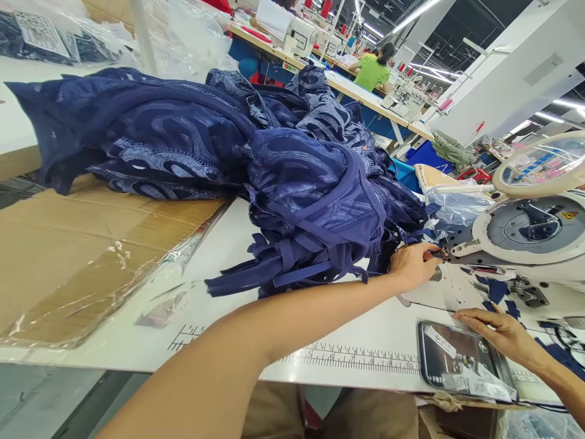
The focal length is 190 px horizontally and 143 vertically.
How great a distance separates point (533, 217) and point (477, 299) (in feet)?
0.865

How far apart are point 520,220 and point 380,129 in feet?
6.625

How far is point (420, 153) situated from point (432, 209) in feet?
7.616

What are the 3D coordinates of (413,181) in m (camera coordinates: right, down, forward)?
(0.495, -0.211, 0.715)

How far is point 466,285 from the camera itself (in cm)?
32.7

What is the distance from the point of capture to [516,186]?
0.614 ft

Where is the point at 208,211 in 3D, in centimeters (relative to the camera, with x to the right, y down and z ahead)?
(-10.6, -1.3, 28.6)

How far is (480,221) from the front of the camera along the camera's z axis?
0.732ft

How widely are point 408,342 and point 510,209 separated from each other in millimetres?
279

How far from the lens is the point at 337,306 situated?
0.179 m

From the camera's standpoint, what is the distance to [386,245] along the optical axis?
1.130ft

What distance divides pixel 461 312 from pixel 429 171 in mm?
662

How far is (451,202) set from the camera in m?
0.422

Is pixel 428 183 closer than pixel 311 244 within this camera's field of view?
No

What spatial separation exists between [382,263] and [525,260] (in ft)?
0.629

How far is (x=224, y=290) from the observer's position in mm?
182

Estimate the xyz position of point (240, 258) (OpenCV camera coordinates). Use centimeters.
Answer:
(-6.0, 6.3, 25.4)

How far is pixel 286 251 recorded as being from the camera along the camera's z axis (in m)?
0.182

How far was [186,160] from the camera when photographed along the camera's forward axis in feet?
0.642
